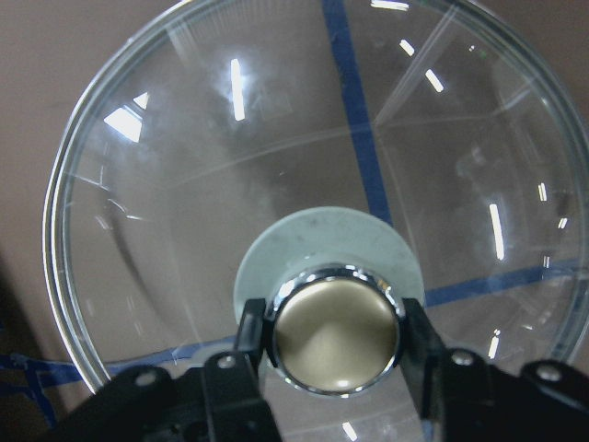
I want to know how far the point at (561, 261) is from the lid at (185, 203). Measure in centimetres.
About 19.9 centimetres, straight-line.
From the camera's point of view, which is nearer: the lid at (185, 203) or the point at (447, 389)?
The point at (447, 389) is closest.
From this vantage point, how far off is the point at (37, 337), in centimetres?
The depth is 25.6 centimetres.
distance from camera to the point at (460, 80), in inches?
It's about 7.7 inches away.
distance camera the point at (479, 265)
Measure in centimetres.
22.9 centimetres, roughly.
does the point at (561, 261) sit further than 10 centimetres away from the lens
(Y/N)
Y
